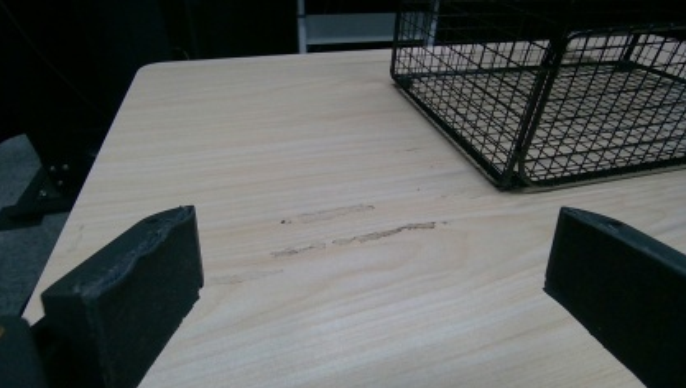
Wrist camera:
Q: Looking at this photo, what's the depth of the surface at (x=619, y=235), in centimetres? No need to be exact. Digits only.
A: 7
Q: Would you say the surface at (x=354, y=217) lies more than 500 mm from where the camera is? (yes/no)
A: no
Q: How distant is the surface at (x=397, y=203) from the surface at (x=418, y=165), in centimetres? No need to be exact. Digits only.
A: 5
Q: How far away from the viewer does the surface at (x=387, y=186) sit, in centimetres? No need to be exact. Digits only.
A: 24
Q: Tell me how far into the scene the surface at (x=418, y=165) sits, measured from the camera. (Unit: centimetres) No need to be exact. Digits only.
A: 26
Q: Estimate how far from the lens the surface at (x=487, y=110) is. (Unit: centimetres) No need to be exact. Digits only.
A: 33
